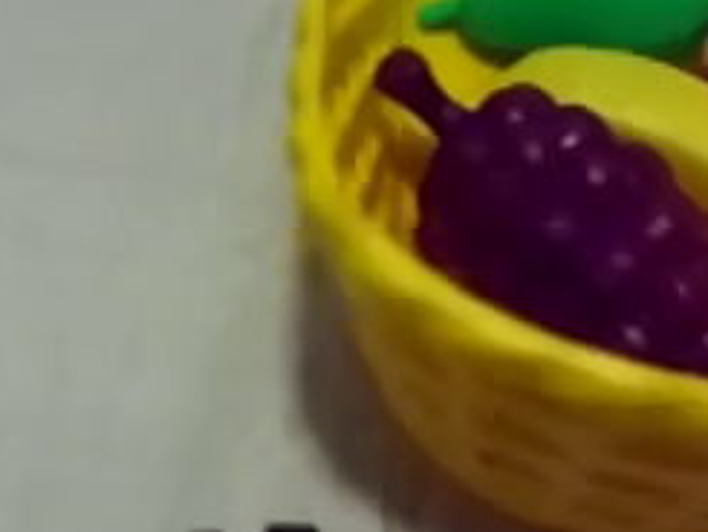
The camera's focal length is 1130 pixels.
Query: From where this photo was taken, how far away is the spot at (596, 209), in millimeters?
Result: That's 233 mm.
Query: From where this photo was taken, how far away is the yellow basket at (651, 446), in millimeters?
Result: That's 175 mm.
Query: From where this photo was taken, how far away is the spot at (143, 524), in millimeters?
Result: That's 252 mm.
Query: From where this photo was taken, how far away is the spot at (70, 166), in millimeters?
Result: That's 305 mm.
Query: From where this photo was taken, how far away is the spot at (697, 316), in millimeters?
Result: That's 224 mm.
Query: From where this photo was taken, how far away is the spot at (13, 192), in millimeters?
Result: That's 300 mm.
